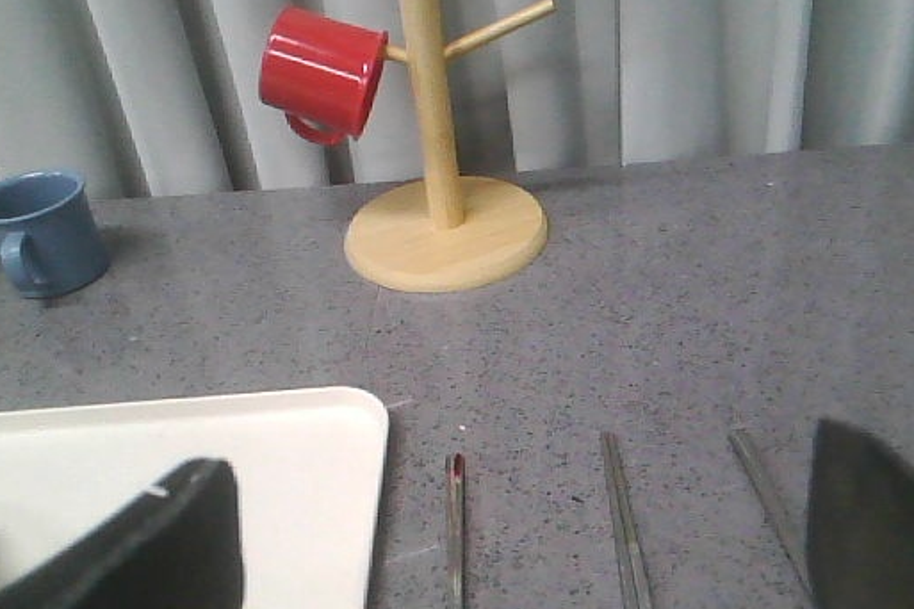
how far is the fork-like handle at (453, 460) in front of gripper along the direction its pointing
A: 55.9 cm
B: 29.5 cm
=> B
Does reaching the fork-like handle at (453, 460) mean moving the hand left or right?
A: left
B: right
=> A
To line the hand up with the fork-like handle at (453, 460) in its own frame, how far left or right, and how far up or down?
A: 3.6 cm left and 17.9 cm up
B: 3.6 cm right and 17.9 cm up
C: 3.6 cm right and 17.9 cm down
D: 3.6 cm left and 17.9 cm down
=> D
